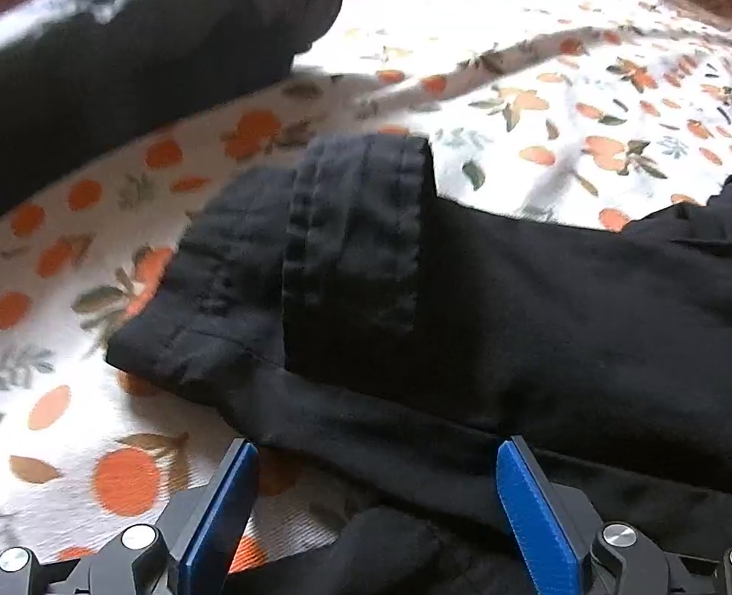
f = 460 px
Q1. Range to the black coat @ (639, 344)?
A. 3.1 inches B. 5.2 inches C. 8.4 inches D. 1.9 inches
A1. B.

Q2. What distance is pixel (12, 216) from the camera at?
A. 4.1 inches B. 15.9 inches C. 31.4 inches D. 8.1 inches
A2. D.

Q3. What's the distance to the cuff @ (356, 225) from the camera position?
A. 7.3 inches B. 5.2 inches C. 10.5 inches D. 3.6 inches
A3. B.

